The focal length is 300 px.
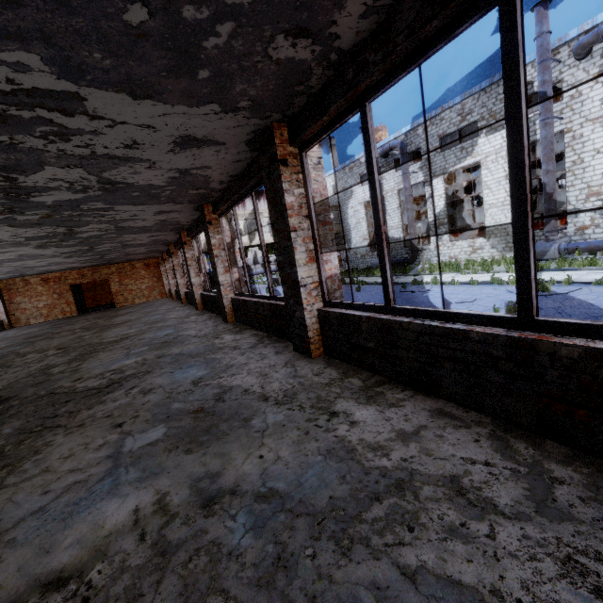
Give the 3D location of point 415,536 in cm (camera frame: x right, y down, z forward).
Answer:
(58, 119, 152)

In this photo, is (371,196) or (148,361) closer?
(371,196)

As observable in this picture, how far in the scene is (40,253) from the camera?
11523mm

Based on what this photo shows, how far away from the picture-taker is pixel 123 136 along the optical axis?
11.7 ft

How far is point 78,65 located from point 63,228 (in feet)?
23.3

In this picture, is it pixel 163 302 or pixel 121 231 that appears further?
pixel 163 302

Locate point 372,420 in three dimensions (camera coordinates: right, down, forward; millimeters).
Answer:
(609, 1021, 2582)

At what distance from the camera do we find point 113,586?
1.53 m

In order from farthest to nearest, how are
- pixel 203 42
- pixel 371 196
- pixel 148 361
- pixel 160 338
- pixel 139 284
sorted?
pixel 139 284 → pixel 160 338 → pixel 148 361 → pixel 371 196 → pixel 203 42

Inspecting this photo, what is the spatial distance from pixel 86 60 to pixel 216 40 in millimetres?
1004

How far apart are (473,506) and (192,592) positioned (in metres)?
1.49

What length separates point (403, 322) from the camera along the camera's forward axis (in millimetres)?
2924

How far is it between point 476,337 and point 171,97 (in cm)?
353

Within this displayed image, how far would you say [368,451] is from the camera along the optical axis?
7.23ft

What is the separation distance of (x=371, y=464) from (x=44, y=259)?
54.5ft

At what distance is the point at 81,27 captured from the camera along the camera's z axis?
2.01 meters

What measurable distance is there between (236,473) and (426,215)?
1543 inches

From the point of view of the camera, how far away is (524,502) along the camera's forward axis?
1.60m

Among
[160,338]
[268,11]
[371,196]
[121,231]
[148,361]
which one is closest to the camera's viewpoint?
[268,11]

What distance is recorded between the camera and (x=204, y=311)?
11.7 meters

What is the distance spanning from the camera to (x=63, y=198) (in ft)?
17.9

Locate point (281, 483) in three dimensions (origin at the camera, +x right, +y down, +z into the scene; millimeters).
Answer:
(-137, 1231, 2035)

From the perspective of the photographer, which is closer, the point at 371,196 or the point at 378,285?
the point at 371,196
